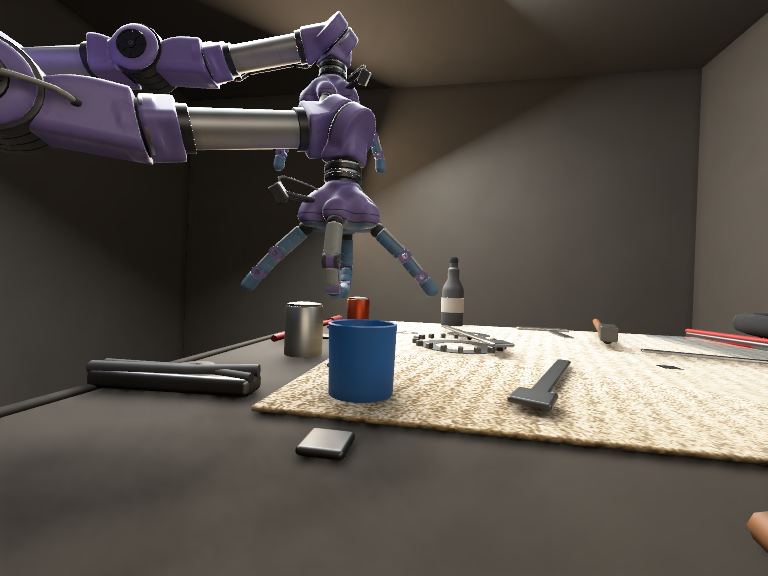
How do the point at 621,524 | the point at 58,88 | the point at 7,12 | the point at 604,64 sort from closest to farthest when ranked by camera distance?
the point at 621,524
the point at 58,88
the point at 7,12
the point at 604,64

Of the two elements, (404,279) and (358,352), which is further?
(404,279)

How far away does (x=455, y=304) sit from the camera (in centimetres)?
115.3

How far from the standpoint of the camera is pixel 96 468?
23.6 centimetres

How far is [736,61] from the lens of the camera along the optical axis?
5.938 ft

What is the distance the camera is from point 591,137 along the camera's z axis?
2157 mm

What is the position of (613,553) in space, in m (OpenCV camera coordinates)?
(0.119, 0.138, 0.175)

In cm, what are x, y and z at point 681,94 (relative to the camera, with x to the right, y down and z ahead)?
(183.3, -119.2, 207.3)

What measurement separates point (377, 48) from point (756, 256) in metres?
2.278

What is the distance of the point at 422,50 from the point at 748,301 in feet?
7.203

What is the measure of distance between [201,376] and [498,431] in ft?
1.091

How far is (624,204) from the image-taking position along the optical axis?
2.124 m

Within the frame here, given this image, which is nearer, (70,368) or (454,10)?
(454,10)

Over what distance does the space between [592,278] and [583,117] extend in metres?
1.038

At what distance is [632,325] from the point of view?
2114 mm

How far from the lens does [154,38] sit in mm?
677

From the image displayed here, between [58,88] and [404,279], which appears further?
[404,279]

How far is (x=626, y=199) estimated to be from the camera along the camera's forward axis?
212.2 centimetres

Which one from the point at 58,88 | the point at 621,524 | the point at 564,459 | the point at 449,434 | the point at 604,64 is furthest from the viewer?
the point at 604,64

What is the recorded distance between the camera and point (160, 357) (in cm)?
245.3

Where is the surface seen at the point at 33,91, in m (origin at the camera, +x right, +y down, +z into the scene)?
(-0.362, -0.203, 0.348)

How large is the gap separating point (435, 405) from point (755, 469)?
0.850 ft

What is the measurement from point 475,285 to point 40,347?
96.61 inches
